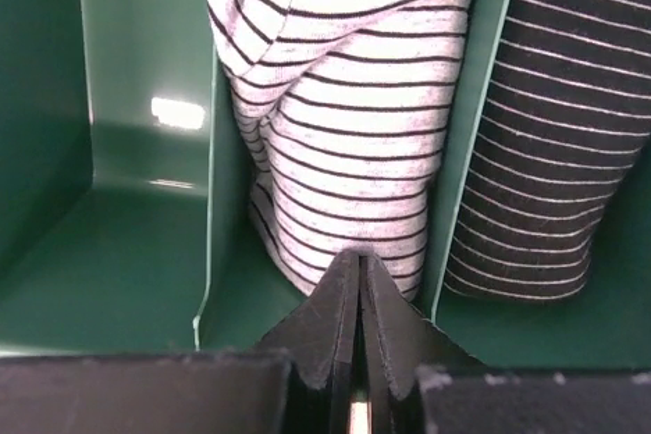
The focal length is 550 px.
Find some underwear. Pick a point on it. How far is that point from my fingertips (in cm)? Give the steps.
Where the fingertips would meet: at (359, 263), depth: about 14.9 cm
Underwear: at (347, 92), depth: about 12.6 cm
Ahead = object depth - fingertip depth = 12.6 - 14.9 = -2.3 cm
Right of the fingertips: about -0.3 cm
Down from the fingertips: about -4.2 cm
Straight-line distance = sqrt(ahead^2 + right^2 + down^2) = sqrt((-2.3)^2 + (-0.3)^2 + (-4.2)^2) = 4.8 cm
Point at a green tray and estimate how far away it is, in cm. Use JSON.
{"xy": [145, 64], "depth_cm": 18.3}
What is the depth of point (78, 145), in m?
0.184
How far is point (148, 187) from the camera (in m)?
0.202
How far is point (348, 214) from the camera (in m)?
0.141
